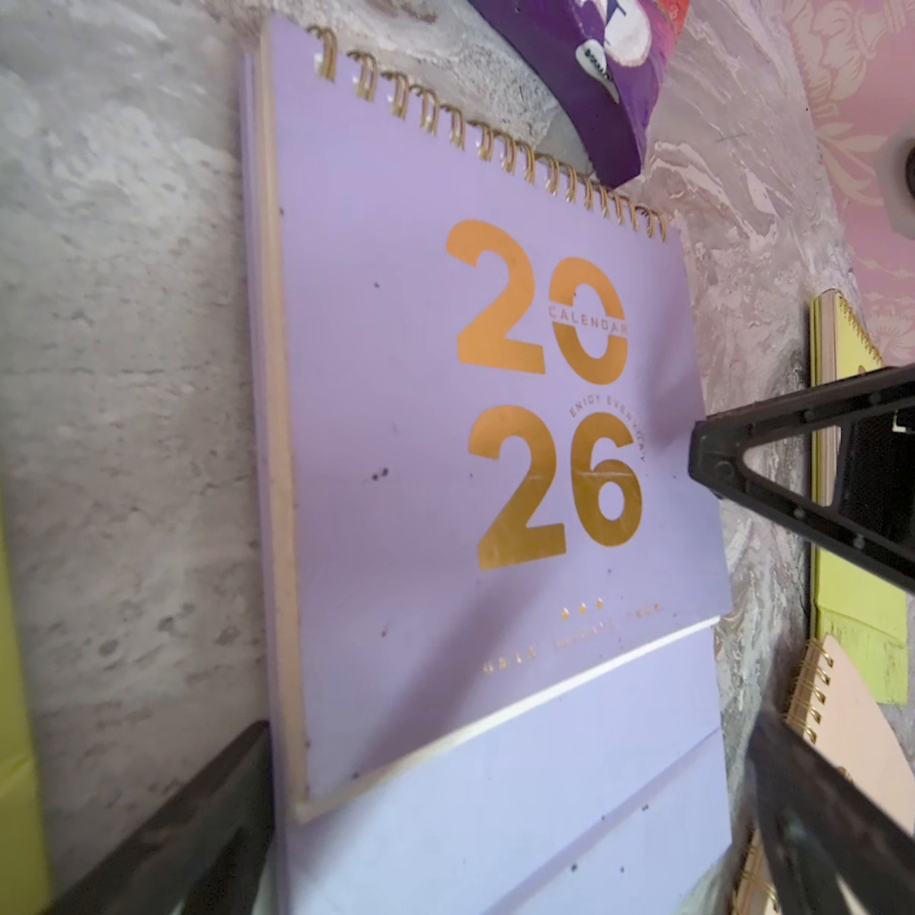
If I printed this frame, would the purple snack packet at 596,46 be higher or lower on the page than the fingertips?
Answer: In the frame, the purple snack packet at 596,46 appears higher than the fingertips.
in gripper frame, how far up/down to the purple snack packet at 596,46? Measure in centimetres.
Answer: In the tool frame, the vertical correction needed to align with the purple snack packet at 596,46 is 12.0 cm up.
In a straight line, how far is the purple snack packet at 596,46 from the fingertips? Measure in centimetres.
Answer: The distance from the fingertips to the purple snack packet at 596,46 is 17.6 cm.
